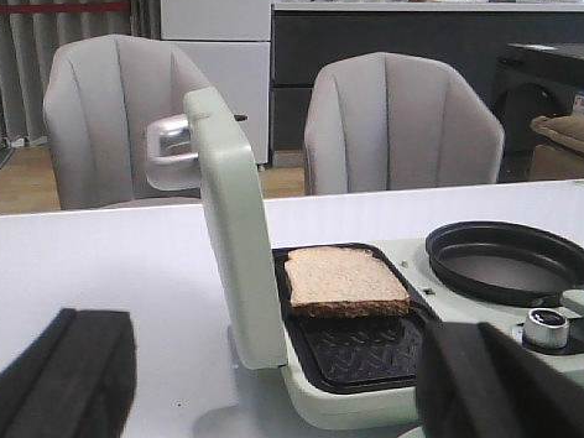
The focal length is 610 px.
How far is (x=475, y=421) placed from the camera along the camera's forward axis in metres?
0.087

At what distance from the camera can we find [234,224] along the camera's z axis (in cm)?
34.7

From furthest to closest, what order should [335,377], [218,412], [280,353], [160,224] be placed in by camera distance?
[160,224] > [218,412] > [335,377] > [280,353]

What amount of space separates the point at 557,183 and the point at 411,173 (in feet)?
1.471

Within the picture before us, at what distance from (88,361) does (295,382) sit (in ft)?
1.225

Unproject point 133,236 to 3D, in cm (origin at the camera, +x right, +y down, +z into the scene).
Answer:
(-21.8, 2.5, 82.7)

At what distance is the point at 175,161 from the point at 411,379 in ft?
0.769

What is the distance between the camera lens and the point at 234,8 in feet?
10.260

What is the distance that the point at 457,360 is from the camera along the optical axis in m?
0.098

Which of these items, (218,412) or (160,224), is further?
(160,224)

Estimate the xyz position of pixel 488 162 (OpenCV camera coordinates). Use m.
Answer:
(0.453, -0.130, 1.415)

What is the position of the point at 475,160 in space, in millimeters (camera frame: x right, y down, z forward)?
(429, -137, 1429)

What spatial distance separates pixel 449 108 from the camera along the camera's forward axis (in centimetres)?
145.7

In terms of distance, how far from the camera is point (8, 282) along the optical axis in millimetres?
703

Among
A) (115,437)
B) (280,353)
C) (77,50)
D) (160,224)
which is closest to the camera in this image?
(115,437)

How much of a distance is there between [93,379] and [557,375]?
0.065m

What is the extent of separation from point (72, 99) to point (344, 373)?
134.8cm

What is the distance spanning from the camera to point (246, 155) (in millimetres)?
345

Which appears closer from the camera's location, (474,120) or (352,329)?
(352,329)

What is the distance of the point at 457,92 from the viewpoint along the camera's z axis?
1448mm

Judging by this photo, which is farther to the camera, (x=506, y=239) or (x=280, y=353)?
(x=506, y=239)

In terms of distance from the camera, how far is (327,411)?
1.429 feet

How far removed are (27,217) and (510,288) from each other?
0.669m
